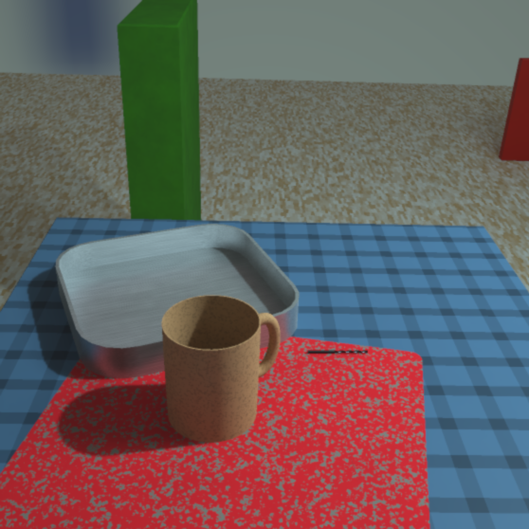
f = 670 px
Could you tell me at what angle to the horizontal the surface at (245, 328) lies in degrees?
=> 90
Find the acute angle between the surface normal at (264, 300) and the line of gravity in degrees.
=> 0
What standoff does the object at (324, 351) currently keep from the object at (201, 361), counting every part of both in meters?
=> 0.064
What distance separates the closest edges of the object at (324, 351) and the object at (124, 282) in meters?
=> 0.028
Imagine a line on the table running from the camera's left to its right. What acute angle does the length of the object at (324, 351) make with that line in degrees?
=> 2
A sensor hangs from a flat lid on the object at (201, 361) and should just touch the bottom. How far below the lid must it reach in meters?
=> 0.087
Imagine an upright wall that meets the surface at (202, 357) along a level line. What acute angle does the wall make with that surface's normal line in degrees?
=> 90
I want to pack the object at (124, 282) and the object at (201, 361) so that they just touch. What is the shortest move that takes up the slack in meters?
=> 0.029
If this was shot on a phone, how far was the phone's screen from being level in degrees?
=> 61
